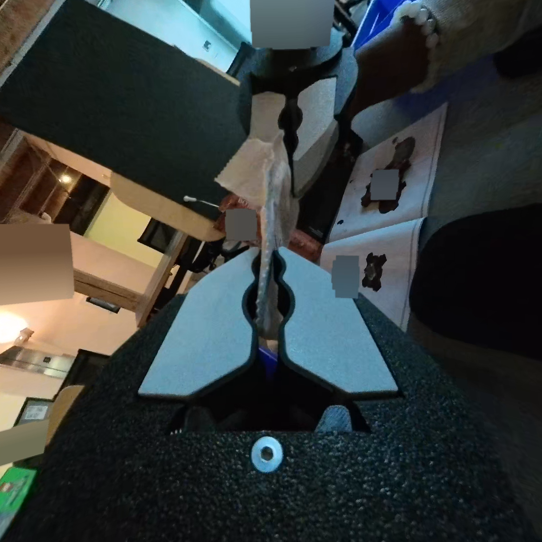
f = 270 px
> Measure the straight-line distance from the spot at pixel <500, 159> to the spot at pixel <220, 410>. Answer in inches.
Approximately 14.6 in.
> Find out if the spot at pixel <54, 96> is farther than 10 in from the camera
Yes.
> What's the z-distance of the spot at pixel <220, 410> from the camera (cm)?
Approximately 7.0 cm.
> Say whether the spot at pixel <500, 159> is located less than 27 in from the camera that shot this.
Yes.
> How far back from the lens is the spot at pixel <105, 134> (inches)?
Approximately 19.0 in.
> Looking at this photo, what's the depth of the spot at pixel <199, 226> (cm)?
Approximately 51.3 cm.
